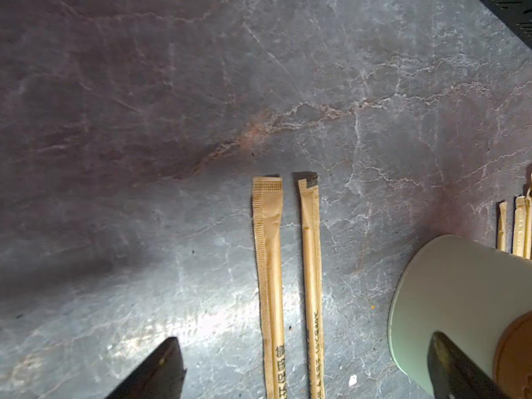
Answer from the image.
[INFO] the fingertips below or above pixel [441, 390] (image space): above
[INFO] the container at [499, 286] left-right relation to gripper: right
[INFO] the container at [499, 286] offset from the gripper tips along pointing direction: 58 mm
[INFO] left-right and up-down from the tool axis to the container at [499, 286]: 108 mm right, 32 mm down
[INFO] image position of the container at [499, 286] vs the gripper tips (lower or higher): higher
